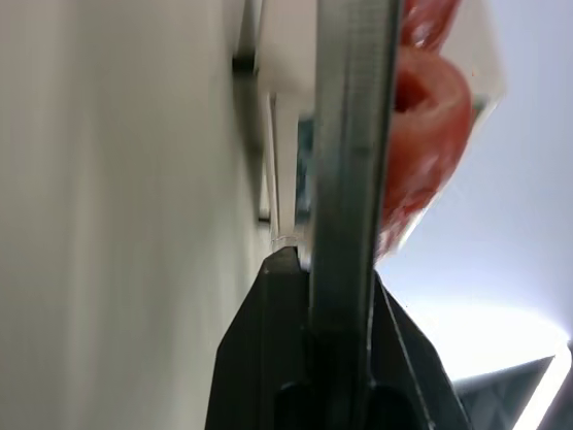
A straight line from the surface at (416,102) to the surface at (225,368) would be 5.7 cm long.
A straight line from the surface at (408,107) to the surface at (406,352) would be 4.3 cm long.
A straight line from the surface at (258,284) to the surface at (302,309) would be 1.0 cm long.
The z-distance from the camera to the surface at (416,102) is 7.5 cm.
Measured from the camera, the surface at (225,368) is 6.2 cm away.
